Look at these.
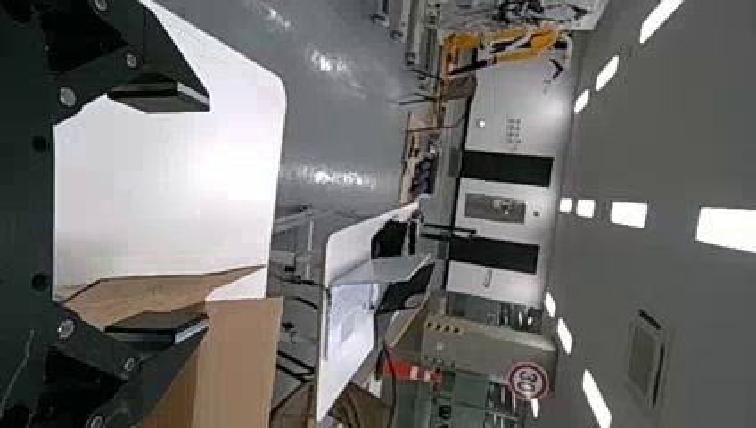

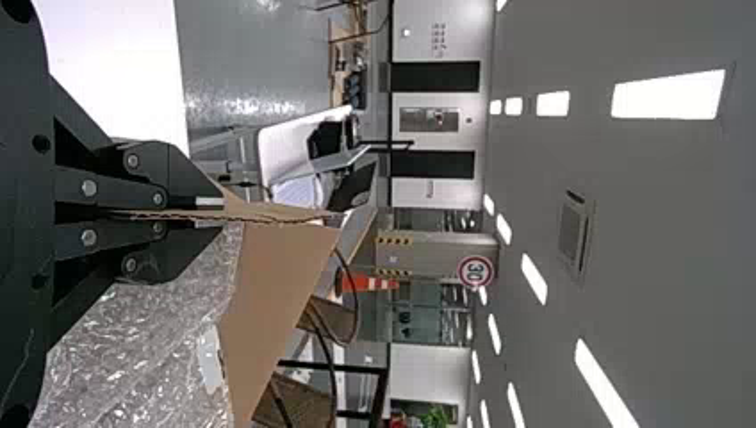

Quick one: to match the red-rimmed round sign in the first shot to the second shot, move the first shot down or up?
up
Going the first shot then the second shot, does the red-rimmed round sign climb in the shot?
yes
